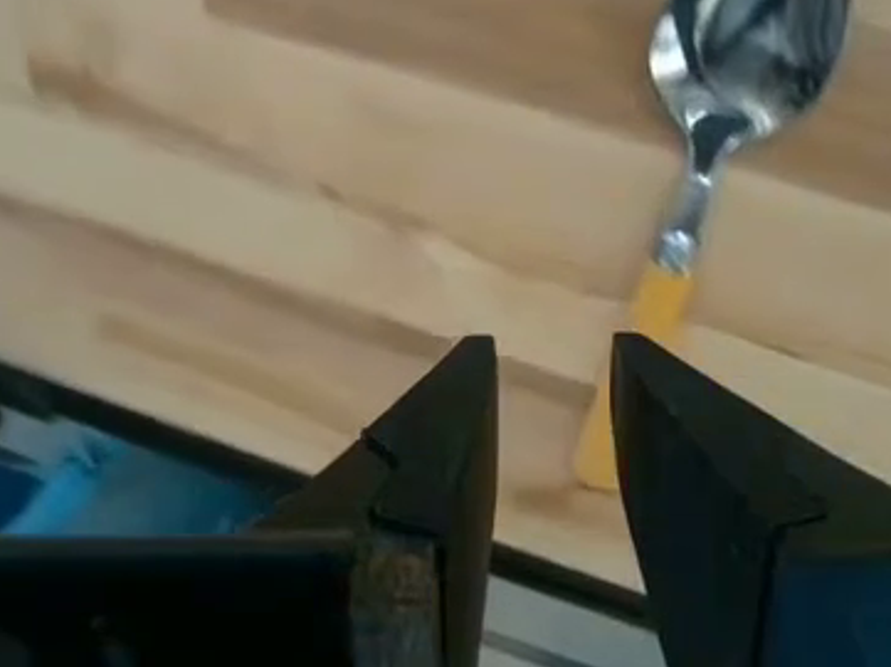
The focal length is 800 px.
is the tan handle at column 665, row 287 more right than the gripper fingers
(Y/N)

Y

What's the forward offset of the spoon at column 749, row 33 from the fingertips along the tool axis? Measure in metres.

0.087 m

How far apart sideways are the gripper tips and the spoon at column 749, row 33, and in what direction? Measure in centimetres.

4.8 cm right

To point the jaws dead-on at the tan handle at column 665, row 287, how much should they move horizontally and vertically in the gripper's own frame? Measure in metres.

0.040 m right and 0.040 m down

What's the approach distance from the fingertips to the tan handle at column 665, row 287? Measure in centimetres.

11.1 cm

